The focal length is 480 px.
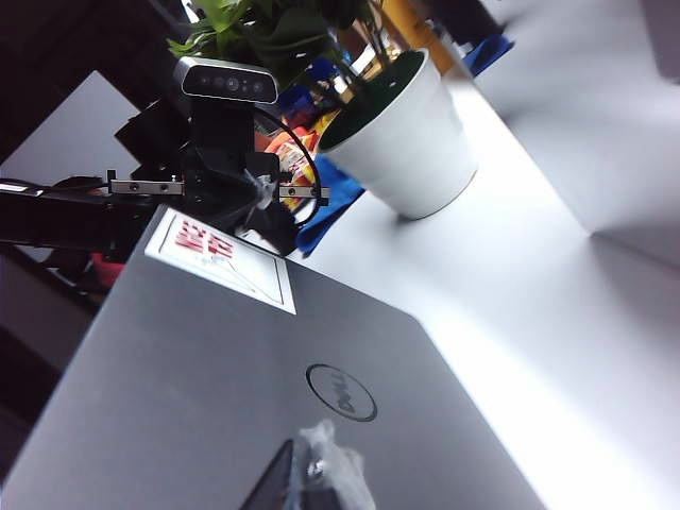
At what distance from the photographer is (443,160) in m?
0.506

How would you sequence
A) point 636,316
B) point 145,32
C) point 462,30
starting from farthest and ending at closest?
point 145,32 > point 636,316 > point 462,30

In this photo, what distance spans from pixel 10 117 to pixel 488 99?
2.490 meters

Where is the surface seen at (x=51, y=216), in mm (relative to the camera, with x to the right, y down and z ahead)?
(-253, -32, 417)

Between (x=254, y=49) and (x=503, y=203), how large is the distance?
10.61 inches

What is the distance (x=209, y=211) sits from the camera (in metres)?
0.358

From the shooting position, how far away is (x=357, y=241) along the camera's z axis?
25.63 inches

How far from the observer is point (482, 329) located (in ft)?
1.233

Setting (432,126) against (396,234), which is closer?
(432,126)

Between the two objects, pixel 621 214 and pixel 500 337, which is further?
pixel 500 337

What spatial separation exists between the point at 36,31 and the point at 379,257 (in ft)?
7.685

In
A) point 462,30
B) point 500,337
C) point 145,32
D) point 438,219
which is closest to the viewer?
point 462,30

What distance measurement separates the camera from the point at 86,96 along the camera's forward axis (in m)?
1.809

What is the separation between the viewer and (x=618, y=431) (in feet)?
0.847

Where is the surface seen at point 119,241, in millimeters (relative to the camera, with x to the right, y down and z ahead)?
(-195, -10, 417)

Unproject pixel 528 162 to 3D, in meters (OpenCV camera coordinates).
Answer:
(0.187, -0.094, 0.497)

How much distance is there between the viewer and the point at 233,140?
37.8cm

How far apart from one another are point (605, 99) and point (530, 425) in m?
0.191

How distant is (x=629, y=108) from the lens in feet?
0.658

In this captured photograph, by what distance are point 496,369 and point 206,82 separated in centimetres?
29.1

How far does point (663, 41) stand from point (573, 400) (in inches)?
8.12

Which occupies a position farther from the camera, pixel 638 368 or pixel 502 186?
pixel 502 186

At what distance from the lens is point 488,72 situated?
0.914ft
